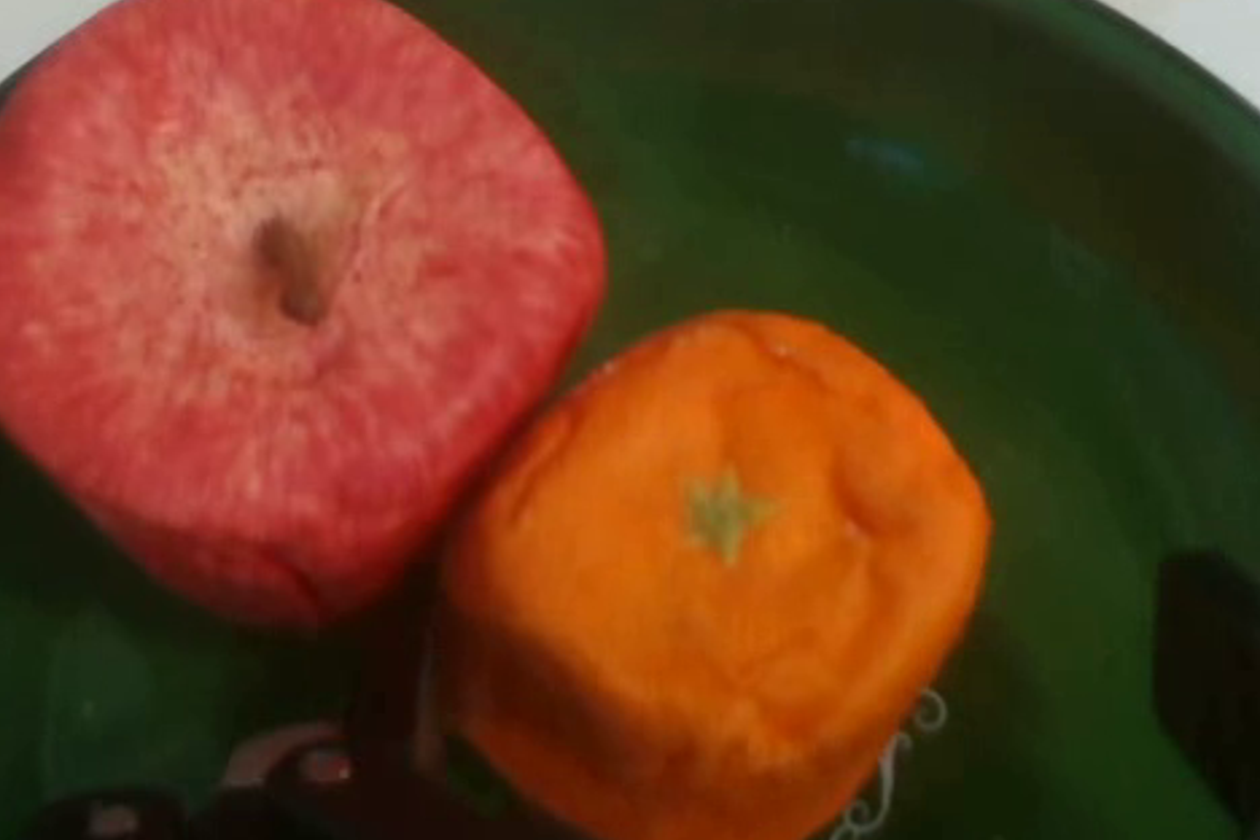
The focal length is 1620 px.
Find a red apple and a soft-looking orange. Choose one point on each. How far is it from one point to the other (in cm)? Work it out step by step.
Red apple: at (273, 324), depth ≈ 17.0 cm
Soft-looking orange: at (717, 574), depth ≈ 16.8 cm
Offset across the image ≈ 5.3 cm
Depth offset = 17.0 - 16.8 = 0.2 cm
Total distance = √(offset across the image² + depth offset²) = √(5.3² + 0.2²) = 5.3 cm
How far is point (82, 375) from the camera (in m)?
0.17
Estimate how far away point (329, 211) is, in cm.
17.5
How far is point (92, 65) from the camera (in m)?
0.18
